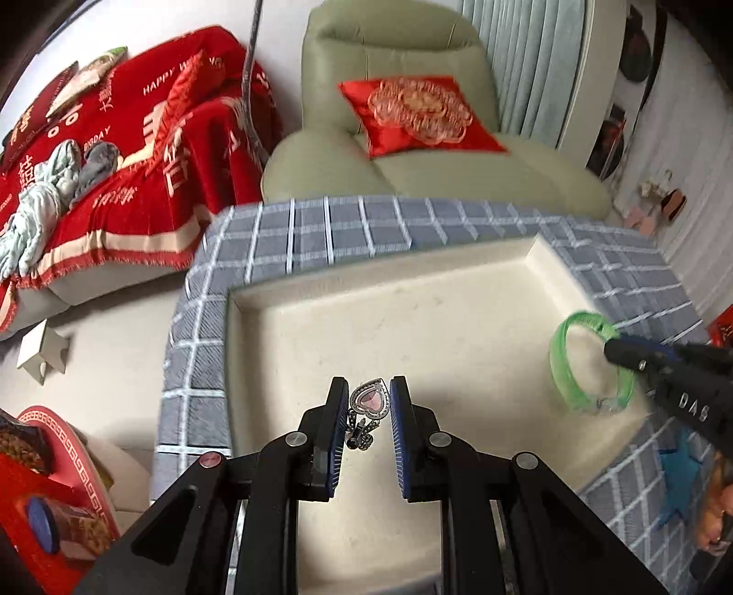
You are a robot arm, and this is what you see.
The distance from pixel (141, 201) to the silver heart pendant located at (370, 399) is 835 mm.
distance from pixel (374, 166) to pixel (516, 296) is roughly 492 mm
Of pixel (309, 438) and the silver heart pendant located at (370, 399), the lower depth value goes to pixel (309, 438).
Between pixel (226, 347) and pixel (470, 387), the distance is 163 mm.
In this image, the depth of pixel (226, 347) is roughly 161 mm.
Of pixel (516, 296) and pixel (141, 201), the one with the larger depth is pixel (141, 201).
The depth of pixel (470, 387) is 181 mm.
